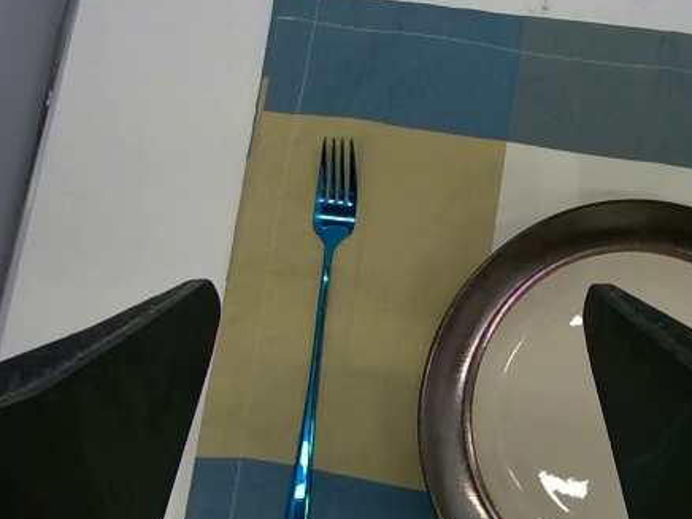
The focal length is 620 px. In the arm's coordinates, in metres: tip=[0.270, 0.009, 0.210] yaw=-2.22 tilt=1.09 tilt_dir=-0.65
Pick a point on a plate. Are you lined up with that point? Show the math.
Plate: pixel (519, 473)
Spot straight below the gripper: (417, 325)
Error right in the picture ≈ 0.053 m
Error up in the picture ≈ -0.075 m
Picture right, in the arm's axes = (cos(yaw), sin(yaw)) = (cos(-2.22), sin(-2.22)) = (-0.605, -0.797)
Picture up, in the arm's axes = (-sin(yaw), cos(yaw)) = (0.797, -0.605)
Move = error right · picture right + error up · picture up = 0.053 · (-0.605, -0.797) + (-0.075) · (0.797, -0.605) = (-0.092, 0.003) m
New position = tip + move = (0.270, 0.009) + (-0.092, 0.003) = (0.178, 0.012) m
Distance to move = √((-0.092)² + 0.003²) = 0.092 m
Lined up (within 0.02 m)? 0.092 ≥ 0.02, so no
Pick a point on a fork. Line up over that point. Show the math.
Fork: pixel (337, 203)
Spot straight below the gripper: (417, 325)
Error right in the picture ≈ -0.046 m
Error up in the picture ≈ 0.067 m
Picture right, in the arm's axes = (cos(yaw), sin(yaw)) = (cos(-2.22), sin(-2.22)) = (-0.605, -0.797)
Picture up, in the arm's axes = (-sin(yaw), cos(yaw)) = (0.797, -0.605)
Move = error right · picture right + error up · picture up = -0.046 · (-0.605, -0.797) + 0.067 · (0.797, -0.605) = (0.081, -0.004) m
New position = tip + move = (0.270, 0.009) + (0.081, -0.004) = (0.351, 0.005) m
Distance to move = √(0.081² + (-0.004)²) = 0.081 m
Lined up to begin with (within 0.02 m)? 0.081 ≥ 0.02, so no
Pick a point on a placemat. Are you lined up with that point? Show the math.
Placemat: pixel (488, 121)
Spot straight below the gripper: (417, 325)
Error right in the picture ≈ 0.040 m
Error up in the picture ≈ 0.117 m
Picture right, in the arm's axes = (cos(yaw), sin(yaw)) = (cos(-2.22), sin(-2.22)) = (-0.605, -0.797)
Picture up, in the arm's axes = (-sin(yaw), cos(yaw)) = (0.797, -0.605)
Move = error right · picture right + error up · picture up = 0.040 · (-0.605, -0.797) + 0.117 · (0.797, -0.605) = (0.069, -0.103) m
New position = tip + move = (0.270, 0.009) + (0.069, -0.103) = (0.339, -0.094) m
Distance to move = √(0.069² + (-0.103)²) = 0.124 m
Lined up (within 0.02 m)? 0.124 ≥ 0.02, so no
